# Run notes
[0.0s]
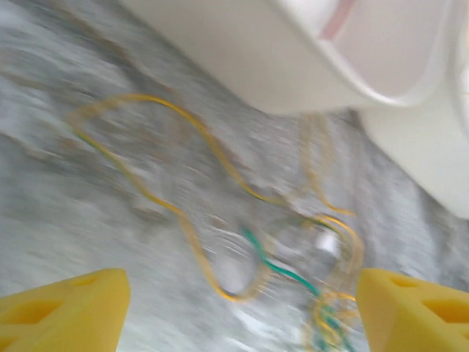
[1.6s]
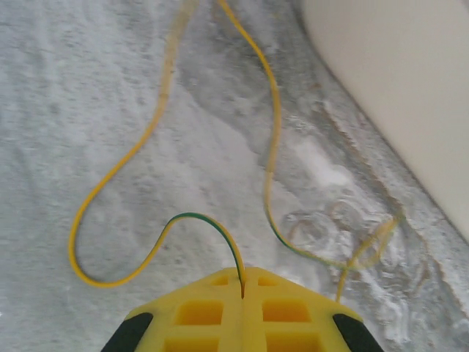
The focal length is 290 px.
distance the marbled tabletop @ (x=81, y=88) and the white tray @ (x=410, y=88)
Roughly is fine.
13 cm
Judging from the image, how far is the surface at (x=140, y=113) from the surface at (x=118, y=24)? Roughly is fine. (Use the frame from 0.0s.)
4 cm
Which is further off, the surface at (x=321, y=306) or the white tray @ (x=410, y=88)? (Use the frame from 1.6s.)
the white tray @ (x=410, y=88)
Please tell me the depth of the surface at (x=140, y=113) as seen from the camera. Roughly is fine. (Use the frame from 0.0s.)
13 cm
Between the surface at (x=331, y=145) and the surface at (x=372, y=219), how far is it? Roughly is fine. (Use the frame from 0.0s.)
8 cm
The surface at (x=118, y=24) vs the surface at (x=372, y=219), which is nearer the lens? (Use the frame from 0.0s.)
the surface at (x=118, y=24)
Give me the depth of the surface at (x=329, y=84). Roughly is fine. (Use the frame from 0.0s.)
11 cm
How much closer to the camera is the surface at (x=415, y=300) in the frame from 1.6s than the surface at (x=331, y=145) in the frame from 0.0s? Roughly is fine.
4 cm
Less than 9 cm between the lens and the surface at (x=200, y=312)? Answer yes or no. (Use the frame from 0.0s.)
no
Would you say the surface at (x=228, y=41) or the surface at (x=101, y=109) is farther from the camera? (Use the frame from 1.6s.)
the surface at (x=228, y=41)
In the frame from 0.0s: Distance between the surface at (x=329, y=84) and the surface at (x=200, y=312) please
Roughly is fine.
13 cm
